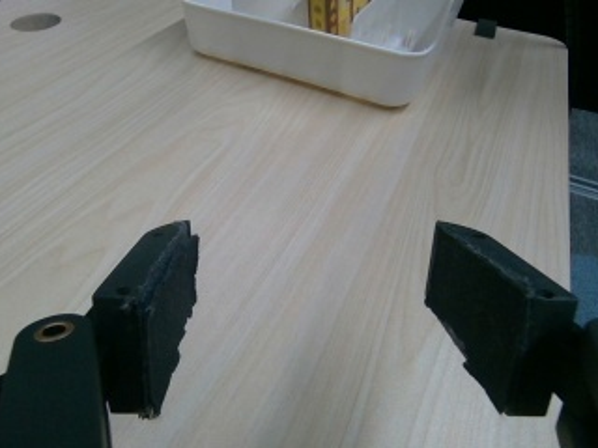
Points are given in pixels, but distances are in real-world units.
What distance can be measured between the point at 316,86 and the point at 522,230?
19.8cm

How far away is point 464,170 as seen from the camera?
288 millimetres

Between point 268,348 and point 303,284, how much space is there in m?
0.040

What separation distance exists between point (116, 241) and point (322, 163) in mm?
142

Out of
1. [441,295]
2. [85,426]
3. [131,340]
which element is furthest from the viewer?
[441,295]

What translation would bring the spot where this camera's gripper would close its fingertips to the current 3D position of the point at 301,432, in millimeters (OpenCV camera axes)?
(-2, 77, 51)

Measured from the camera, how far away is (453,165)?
29.1 cm

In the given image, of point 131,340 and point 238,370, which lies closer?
point 131,340

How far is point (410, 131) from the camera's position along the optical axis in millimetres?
316

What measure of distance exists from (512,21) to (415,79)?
31.7 centimetres

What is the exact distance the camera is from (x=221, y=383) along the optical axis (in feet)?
0.574

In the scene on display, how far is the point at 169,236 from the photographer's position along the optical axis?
0.092 meters

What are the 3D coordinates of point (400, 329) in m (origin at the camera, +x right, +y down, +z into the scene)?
(0.049, 0.051, 0.200)

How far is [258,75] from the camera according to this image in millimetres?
358

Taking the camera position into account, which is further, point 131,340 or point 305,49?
point 305,49

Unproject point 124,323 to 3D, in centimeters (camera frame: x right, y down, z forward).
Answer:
(-3.0, 1.7, 6.7)

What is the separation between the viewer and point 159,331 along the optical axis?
0.075 metres

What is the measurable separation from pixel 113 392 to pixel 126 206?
0.623 ft

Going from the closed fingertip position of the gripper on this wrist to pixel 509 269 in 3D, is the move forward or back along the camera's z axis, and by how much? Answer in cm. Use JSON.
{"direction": "back", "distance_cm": 3.5}

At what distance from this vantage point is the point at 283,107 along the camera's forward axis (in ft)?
1.072

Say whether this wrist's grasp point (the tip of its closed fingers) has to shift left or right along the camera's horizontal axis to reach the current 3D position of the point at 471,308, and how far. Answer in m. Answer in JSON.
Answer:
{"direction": "right", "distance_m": 0.033}

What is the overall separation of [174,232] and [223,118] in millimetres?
234

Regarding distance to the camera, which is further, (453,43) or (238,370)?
(453,43)

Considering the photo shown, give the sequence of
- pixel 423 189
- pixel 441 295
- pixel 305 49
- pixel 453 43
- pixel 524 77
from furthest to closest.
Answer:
pixel 453 43 > pixel 524 77 > pixel 305 49 > pixel 423 189 > pixel 441 295

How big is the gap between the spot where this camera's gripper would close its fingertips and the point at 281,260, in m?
0.110

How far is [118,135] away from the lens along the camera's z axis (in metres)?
0.288

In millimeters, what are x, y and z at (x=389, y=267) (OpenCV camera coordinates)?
(49, 24, 225)
